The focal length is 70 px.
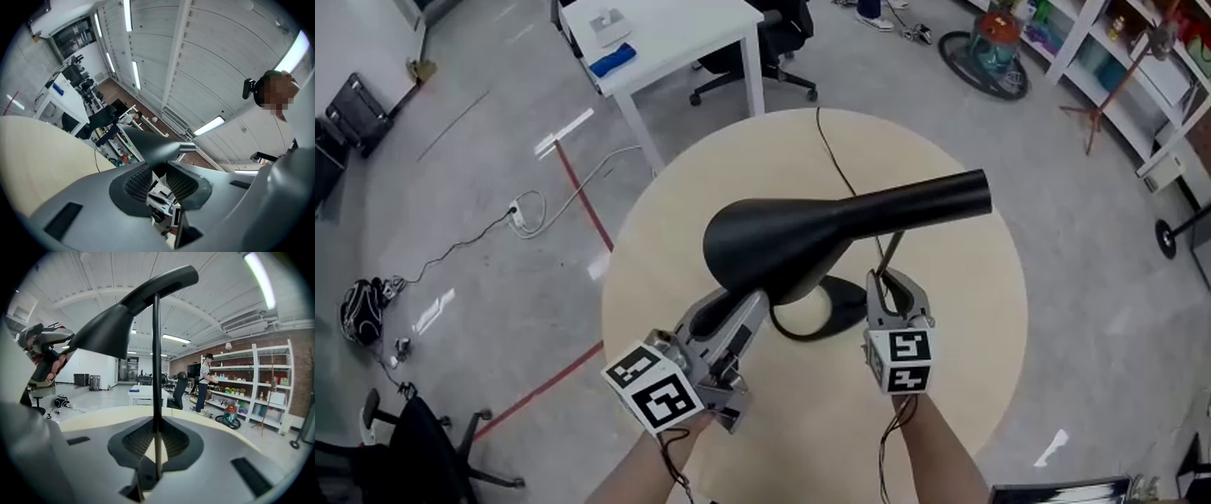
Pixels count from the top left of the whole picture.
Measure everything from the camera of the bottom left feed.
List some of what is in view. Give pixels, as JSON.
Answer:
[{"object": "thin upright stem", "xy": [156, 375]}]

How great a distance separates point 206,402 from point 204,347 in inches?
103.05

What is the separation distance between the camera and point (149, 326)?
7.684 feet

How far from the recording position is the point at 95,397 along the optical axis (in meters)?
2.472

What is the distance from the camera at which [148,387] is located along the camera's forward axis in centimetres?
154.1

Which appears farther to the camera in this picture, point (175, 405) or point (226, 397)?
point (226, 397)

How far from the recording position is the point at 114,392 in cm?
361.2

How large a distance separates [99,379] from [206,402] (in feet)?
17.208

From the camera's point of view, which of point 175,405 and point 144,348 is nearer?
point 175,405

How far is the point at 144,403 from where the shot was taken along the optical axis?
2400 millimetres

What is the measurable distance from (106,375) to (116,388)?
1.167 m

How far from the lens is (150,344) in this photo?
13.007ft

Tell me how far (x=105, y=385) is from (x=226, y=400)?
560.6cm

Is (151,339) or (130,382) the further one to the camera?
(130,382)

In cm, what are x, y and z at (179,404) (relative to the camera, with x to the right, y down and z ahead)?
(36.4, 43.5, 128.9)

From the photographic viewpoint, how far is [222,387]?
2.201m

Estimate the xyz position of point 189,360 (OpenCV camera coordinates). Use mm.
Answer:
(1867, -1233, 4280)

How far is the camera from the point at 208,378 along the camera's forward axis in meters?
1.655
